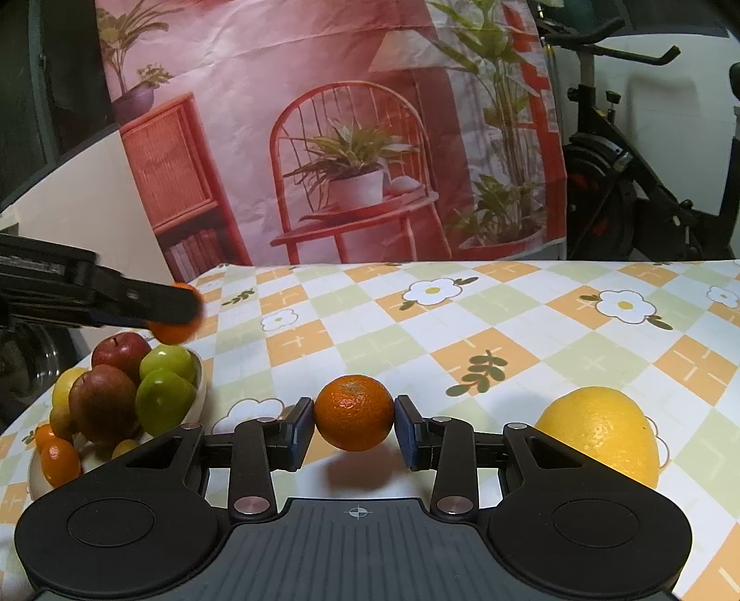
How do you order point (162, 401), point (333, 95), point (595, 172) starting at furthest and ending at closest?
point (595, 172)
point (333, 95)
point (162, 401)

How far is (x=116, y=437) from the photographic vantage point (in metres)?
0.202

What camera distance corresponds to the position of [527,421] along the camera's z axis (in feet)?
0.536

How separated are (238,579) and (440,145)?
971mm

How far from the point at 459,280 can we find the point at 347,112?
63.1cm

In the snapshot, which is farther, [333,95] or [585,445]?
[333,95]

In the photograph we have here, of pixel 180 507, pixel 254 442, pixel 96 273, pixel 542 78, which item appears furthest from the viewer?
pixel 542 78

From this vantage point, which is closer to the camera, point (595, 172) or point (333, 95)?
point (333, 95)

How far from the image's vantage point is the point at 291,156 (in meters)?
0.752

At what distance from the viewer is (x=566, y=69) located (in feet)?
2.515

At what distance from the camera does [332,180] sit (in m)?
0.804

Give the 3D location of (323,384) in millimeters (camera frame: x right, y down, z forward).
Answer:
(-22, 43, 240)

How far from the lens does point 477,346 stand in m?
0.232

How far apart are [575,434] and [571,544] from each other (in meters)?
0.070

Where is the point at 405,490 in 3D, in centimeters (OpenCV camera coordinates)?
(2.5, 8.0, 15.1)

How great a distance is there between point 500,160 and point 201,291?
87.6 centimetres

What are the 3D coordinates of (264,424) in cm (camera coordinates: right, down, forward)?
(-2.7, 3.1, 10.1)

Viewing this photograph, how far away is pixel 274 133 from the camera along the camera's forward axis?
71.6 centimetres

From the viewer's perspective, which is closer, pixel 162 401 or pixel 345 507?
pixel 345 507

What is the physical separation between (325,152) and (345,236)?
22.6 centimetres

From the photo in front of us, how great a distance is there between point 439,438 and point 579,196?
49.24 inches

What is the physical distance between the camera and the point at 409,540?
4.6 cm

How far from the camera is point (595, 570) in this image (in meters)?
0.033
